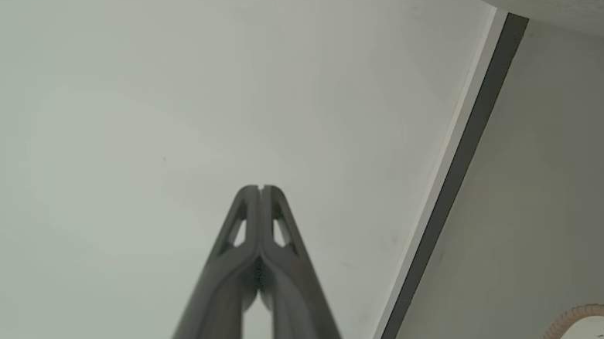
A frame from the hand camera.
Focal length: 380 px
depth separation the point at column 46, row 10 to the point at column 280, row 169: 19cm
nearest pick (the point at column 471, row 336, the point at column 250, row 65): The point at column 250, row 65
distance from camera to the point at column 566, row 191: 59cm
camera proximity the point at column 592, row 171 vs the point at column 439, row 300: The point at column 592, row 171
